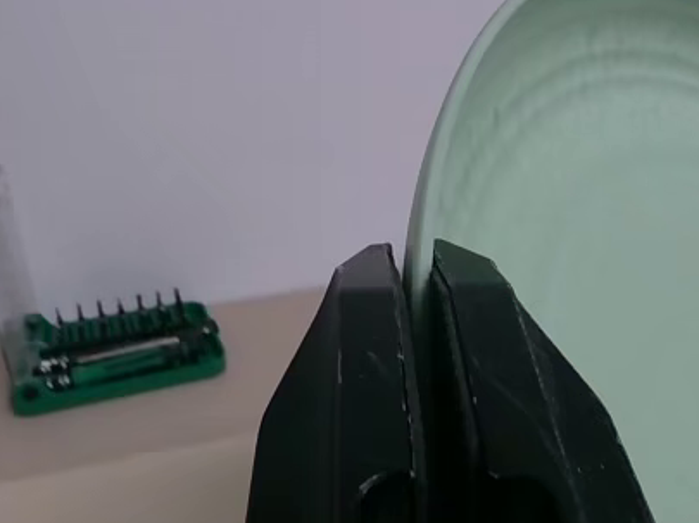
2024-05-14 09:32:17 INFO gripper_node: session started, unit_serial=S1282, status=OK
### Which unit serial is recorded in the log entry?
The recorded unit serial is S1282.

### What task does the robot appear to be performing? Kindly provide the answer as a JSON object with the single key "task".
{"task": "gripping an item by its rim"}

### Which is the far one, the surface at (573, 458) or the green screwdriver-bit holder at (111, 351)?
the green screwdriver-bit holder at (111, 351)

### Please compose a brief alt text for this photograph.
Wrist-camera view of a robotic gripper at work

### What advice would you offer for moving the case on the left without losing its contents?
Keep it level and upright.

